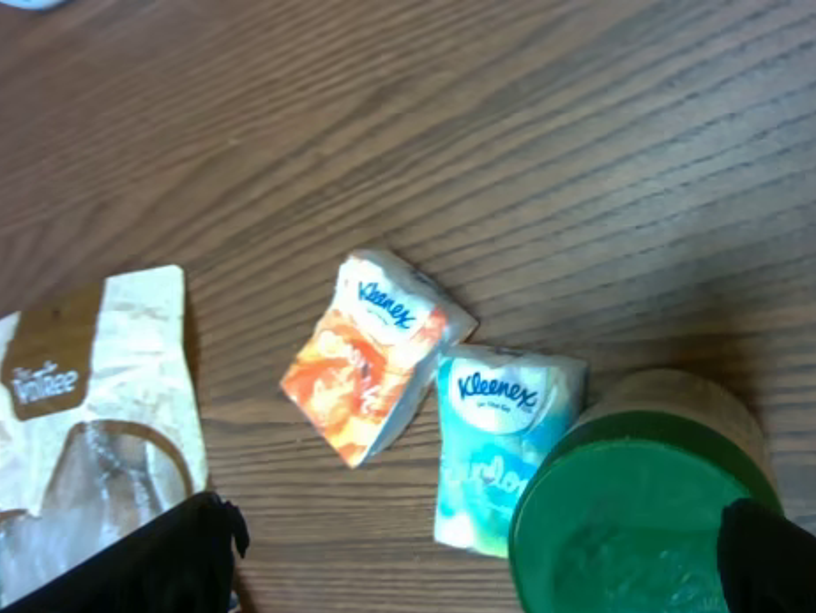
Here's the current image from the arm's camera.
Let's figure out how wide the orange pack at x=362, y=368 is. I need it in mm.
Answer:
My estimate is 51 mm.
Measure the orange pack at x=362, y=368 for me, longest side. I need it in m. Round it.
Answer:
Estimated 0.08 m.
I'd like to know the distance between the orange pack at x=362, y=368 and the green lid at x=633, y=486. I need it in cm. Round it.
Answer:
Just about 12 cm.
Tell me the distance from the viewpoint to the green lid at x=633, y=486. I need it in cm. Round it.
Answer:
Roughly 13 cm from the viewpoint.
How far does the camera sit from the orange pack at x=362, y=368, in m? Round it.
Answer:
Roughly 0.22 m.
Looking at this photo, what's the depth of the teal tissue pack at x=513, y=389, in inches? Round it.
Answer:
Depth: 8 in.
